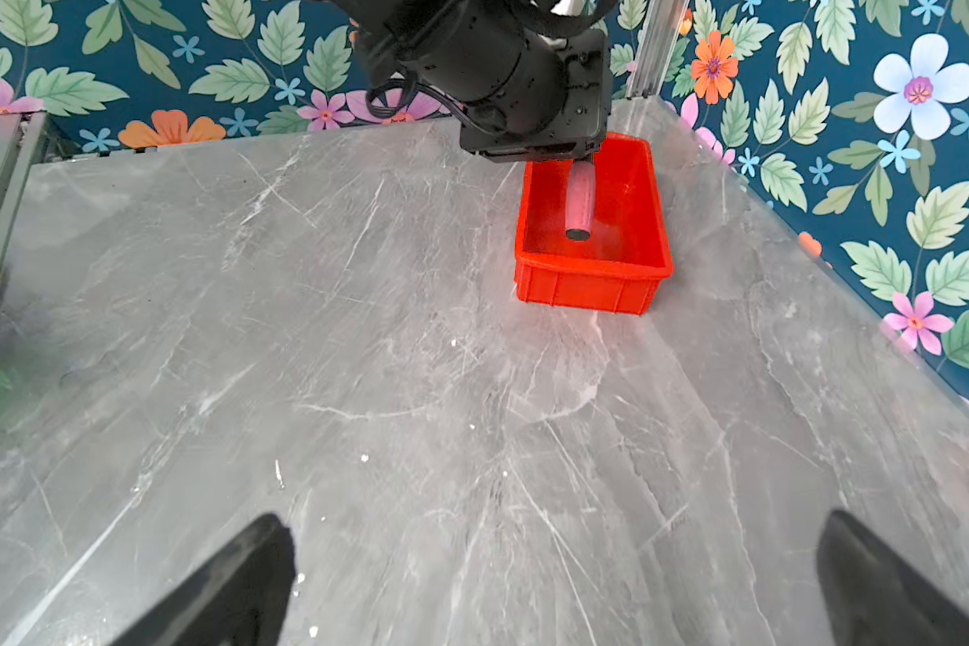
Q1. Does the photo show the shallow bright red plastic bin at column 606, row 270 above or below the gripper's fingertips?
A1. above

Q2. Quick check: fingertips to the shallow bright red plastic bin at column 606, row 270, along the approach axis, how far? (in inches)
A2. roughly 12 inches

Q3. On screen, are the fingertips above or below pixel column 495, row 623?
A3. above

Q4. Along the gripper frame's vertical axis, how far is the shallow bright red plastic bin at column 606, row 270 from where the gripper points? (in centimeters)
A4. 12 centimeters down

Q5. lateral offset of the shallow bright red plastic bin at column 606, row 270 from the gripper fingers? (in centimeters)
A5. 6 centimeters to the right

